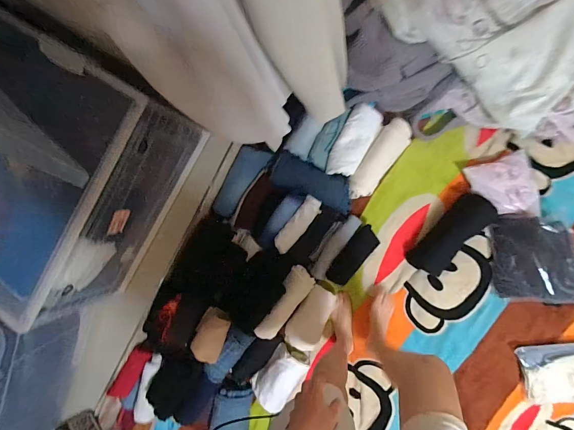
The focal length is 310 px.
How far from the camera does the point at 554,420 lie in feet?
3.438

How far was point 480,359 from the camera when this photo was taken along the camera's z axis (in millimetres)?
1047

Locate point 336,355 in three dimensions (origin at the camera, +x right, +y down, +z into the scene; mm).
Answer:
(151, 429, 940)

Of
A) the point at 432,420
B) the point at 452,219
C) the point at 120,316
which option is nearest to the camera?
the point at 432,420

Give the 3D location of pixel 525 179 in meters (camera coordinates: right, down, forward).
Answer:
(0.746, -0.112, 0.958)

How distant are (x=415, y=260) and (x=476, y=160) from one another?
1.301 feet

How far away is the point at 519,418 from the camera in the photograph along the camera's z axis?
105.5 cm

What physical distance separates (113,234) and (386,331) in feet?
2.958

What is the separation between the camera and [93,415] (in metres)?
1.144

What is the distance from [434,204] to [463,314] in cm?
39.1

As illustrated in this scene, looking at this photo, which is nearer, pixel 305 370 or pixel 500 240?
pixel 500 240

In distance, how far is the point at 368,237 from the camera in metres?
1.096

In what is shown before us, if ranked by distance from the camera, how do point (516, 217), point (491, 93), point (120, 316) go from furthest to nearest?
point (120, 316)
point (516, 217)
point (491, 93)

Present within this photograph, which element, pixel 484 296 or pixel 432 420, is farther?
pixel 484 296

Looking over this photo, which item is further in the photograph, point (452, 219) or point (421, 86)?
point (452, 219)

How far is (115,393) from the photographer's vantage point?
1.205 meters

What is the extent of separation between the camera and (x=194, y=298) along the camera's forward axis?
1120 millimetres

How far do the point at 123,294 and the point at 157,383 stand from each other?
37.0 centimetres

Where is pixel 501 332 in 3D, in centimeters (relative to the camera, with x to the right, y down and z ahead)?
(72.6, 39.8, 103.5)

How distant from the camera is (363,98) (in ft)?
3.328

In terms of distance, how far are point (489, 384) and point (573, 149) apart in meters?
0.805

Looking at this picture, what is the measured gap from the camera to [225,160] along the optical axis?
106.5cm

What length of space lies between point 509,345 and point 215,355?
100.2 cm
